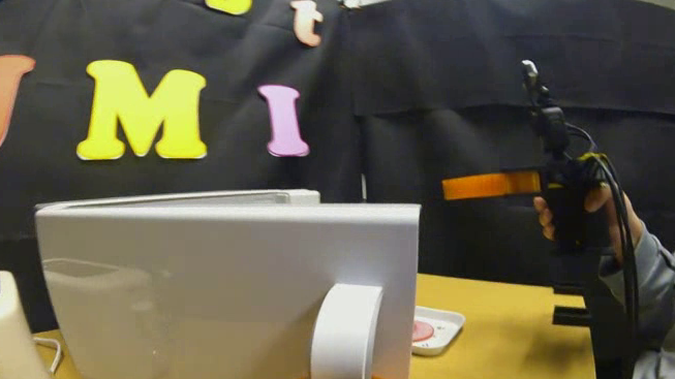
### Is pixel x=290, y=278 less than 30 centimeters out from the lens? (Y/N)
Y

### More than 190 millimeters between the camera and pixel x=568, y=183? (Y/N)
Y

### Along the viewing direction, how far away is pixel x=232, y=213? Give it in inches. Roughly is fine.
5 inches

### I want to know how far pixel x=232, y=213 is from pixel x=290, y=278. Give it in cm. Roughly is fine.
4 centimeters

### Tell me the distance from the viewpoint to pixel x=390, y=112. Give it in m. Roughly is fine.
1.26 meters

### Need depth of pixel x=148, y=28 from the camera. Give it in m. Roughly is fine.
0.67 meters

